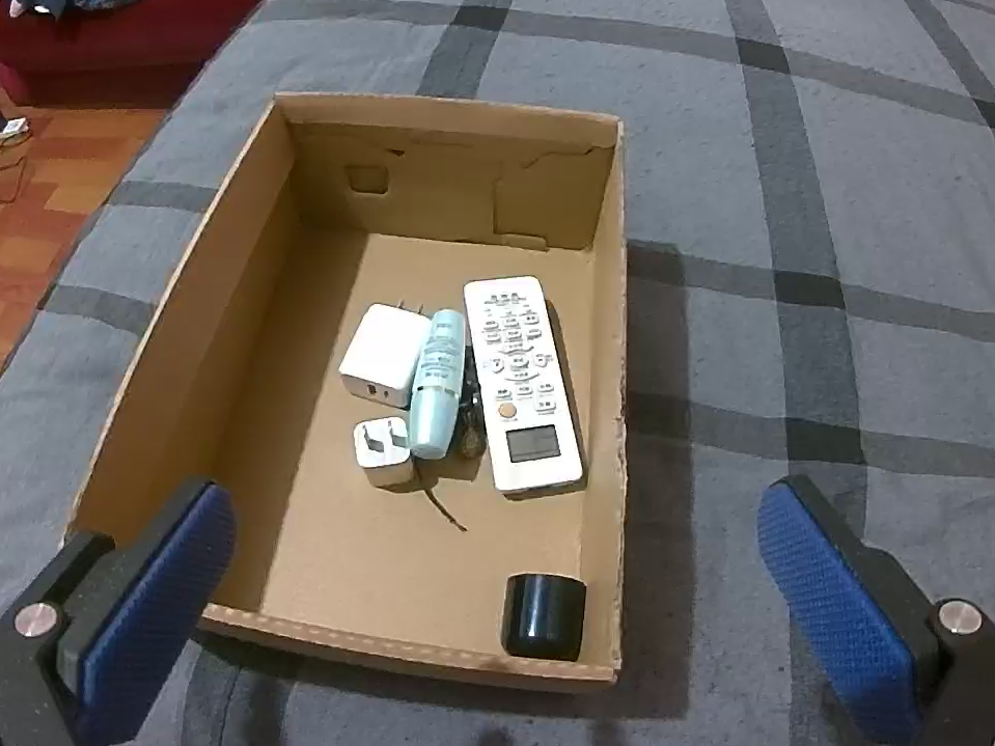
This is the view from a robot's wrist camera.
Question: Is it true that the part of the cardboard box at (348,202) is anywhere but the right half of the image?
Answer: Yes

Question: If this photo were rotated a quarter turn clockwise, which part would the cardboard box at (348,202) end up in, bottom or top?
Answer: Top

